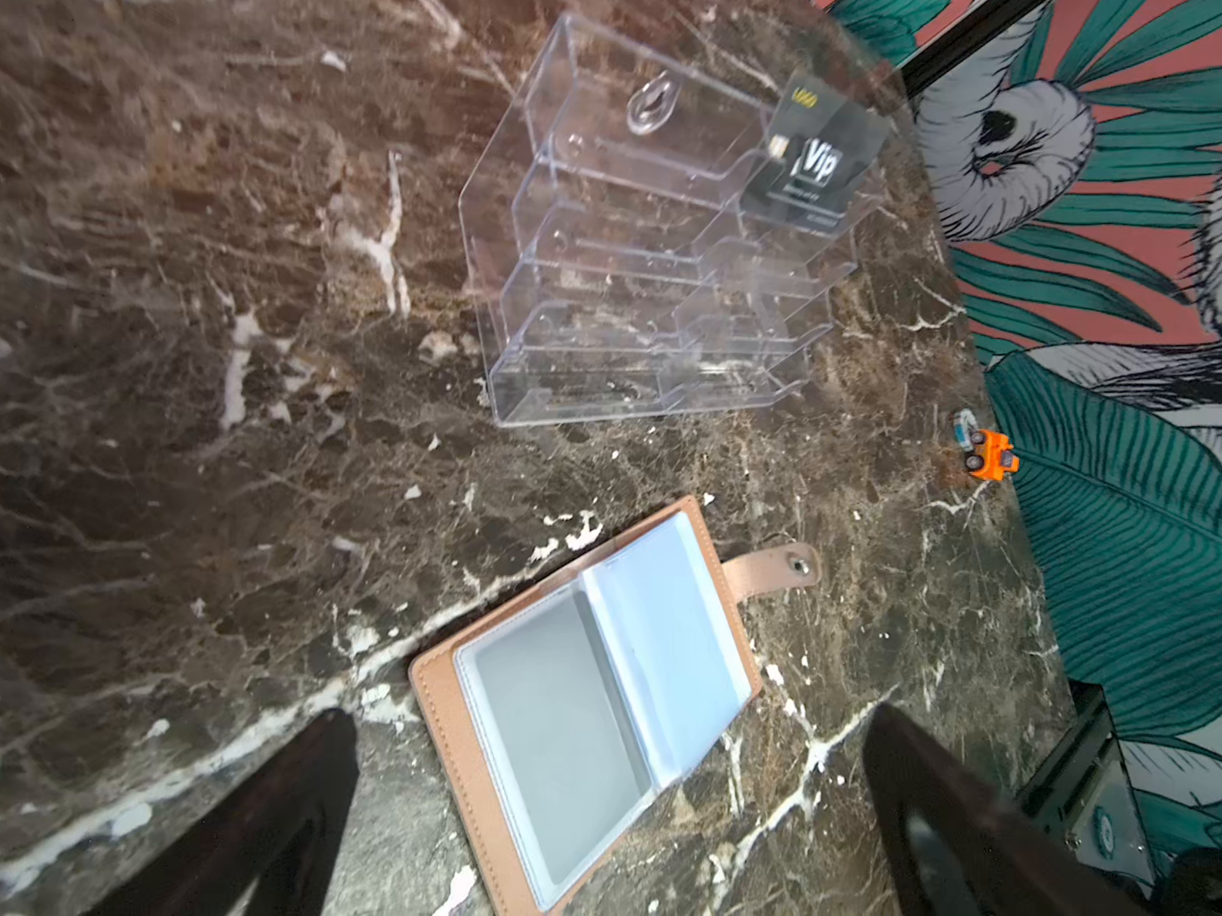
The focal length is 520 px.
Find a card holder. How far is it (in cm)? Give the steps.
Location: (585, 692)
Endpoints: (514, 598), (693, 767)
Span in the image = √((693 - 514)² + (767 - 598)²) = 246 px
Physical span ≈ 11.0 cm
Distance = focal length × physical span / span in the image = 520 × 11.0 / 246 = 23.3 cm
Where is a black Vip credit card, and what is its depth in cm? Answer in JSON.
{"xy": [827, 137], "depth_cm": 24.6}
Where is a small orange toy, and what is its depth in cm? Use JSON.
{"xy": [992, 461], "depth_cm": 48.6}
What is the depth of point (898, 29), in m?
0.632
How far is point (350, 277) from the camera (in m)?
0.204
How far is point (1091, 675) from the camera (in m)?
0.578
